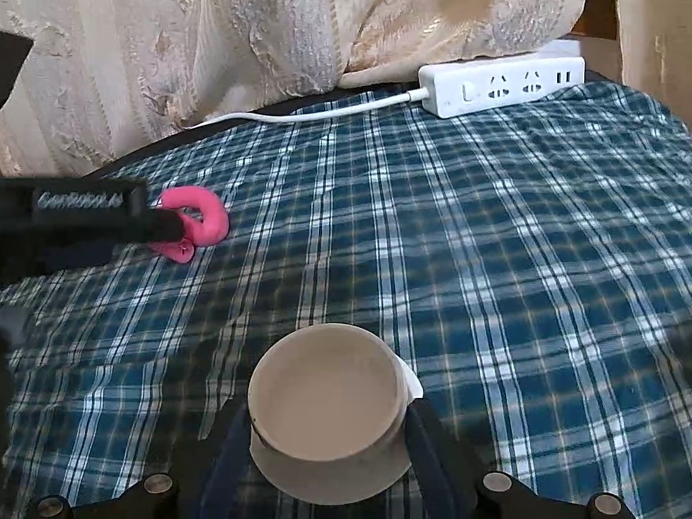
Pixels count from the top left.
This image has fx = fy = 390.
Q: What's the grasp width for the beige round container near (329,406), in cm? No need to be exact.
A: Approximately 5 centimeters
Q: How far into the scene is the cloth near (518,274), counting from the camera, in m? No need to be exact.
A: Approximately 0.17 meters
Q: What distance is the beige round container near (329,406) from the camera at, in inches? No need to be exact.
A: Approximately 5 inches
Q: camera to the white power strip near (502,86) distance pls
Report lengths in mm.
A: Approximately 285 millimeters
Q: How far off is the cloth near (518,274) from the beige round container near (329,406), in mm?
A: Approximately 111 millimeters
